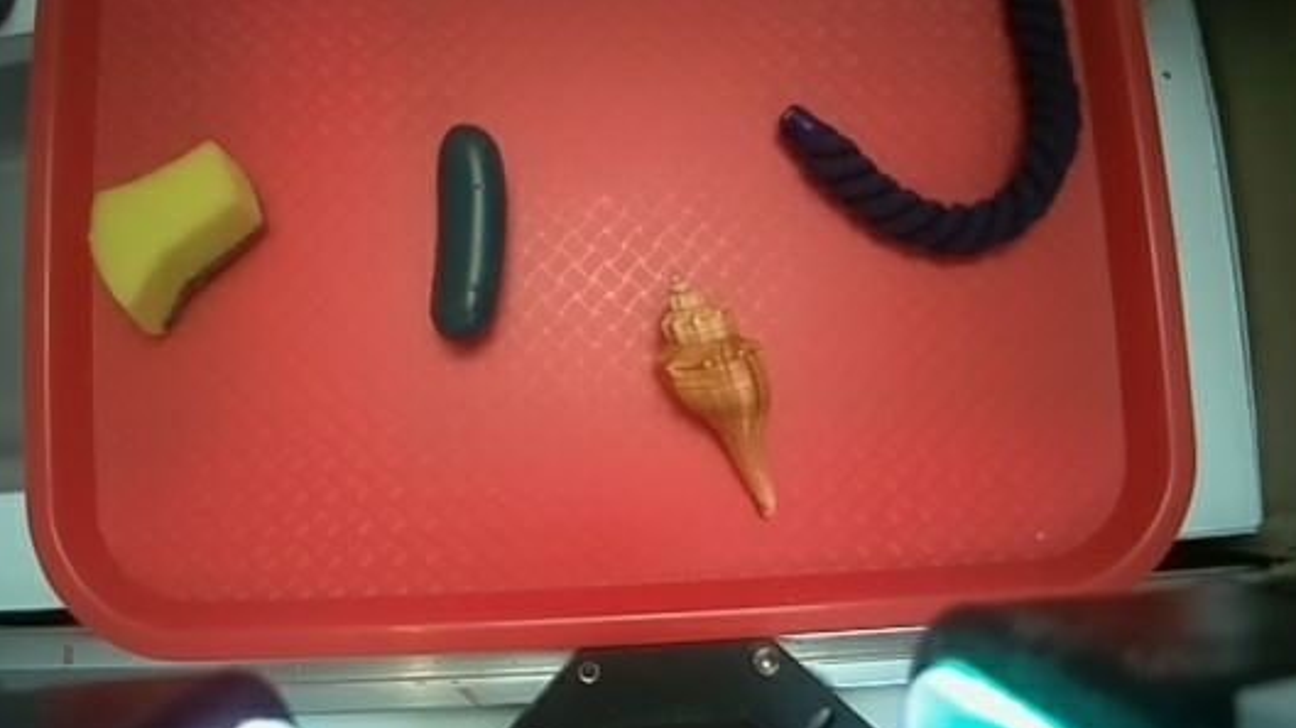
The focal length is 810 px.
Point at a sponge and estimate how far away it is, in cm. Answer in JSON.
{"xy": [167, 226], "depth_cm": 27.7}
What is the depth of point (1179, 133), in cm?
31.2
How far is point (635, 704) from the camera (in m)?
0.267
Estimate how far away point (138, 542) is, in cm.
28.8
